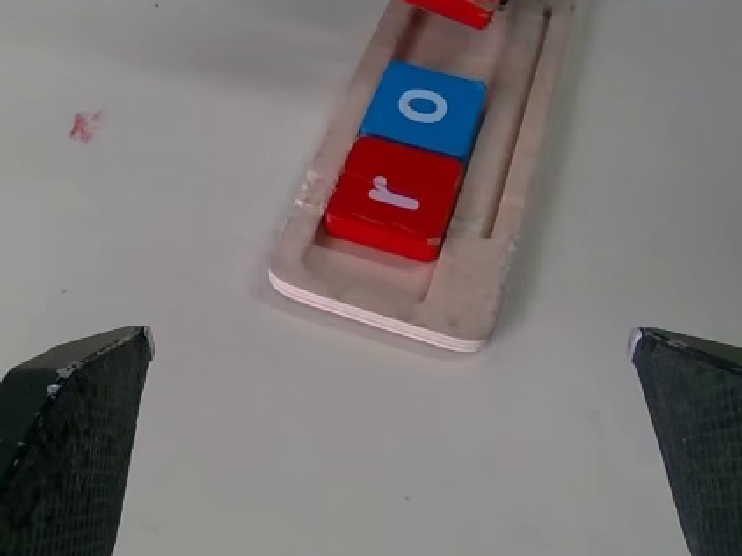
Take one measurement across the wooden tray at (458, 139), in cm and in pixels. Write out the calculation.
Real size ≈ 6.0 cm
Opposite edges: (338, 106), (536, 161)
Size in pixels = sqrt((536 - 338)^2 + (161 - 106)^2) = 205 px
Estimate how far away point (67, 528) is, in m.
0.07
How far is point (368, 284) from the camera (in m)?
0.18
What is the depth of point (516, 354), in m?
0.17
